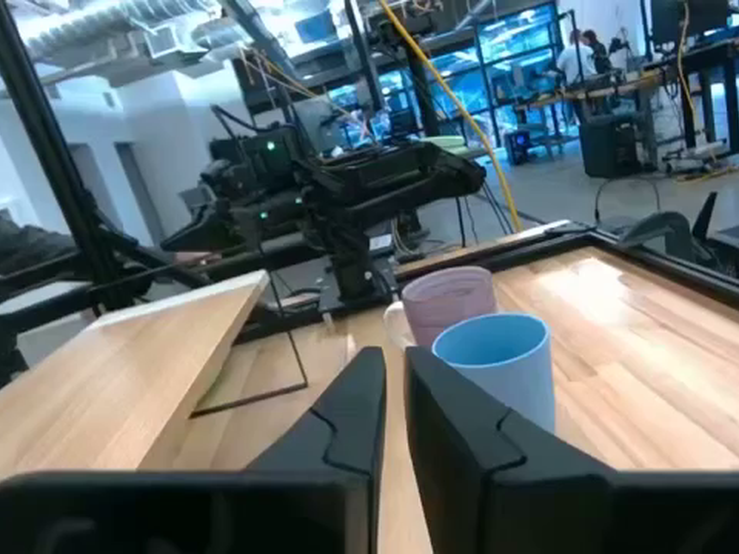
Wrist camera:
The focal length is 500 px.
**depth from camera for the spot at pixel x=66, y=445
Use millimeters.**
259

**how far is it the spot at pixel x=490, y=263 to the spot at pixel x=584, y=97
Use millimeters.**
4892

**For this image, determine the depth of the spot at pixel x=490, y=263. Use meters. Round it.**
0.77

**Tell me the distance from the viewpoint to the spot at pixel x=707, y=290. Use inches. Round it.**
21

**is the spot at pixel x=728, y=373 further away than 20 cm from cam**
yes

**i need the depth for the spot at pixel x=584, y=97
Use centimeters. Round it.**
493

